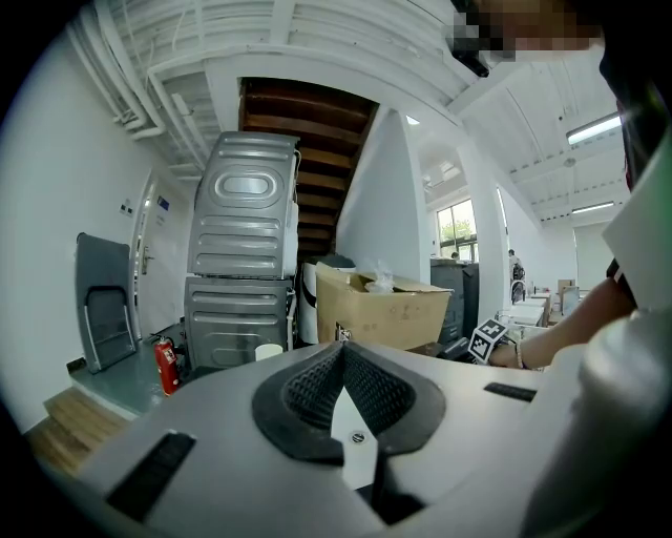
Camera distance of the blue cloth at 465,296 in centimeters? no blue cloth in view
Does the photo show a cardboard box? yep
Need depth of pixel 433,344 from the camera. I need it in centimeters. approximately 65.3 cm
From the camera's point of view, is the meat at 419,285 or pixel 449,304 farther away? no meat visible
